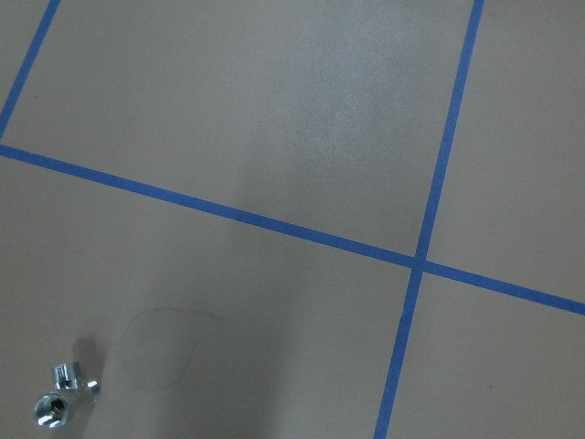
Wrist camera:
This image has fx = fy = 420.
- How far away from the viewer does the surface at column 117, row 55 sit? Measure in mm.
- 404 millimeters
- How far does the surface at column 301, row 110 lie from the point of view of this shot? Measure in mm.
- 397 millimeters
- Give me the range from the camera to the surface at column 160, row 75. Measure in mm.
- 401 millimeters
